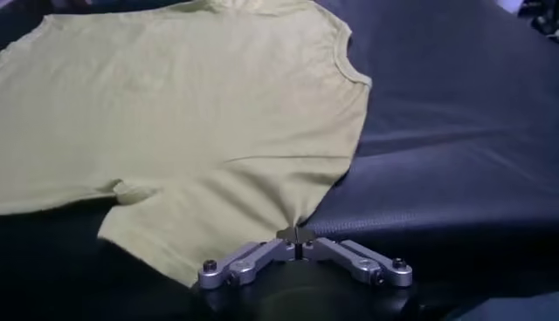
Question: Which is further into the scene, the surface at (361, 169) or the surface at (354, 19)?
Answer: the surface at (354, 19)

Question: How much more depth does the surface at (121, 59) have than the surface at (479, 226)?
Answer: 8.5 in

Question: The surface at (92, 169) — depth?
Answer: 12.4 in

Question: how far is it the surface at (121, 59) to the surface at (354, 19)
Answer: 15.2 in

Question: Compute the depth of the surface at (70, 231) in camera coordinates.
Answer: 10.6 in

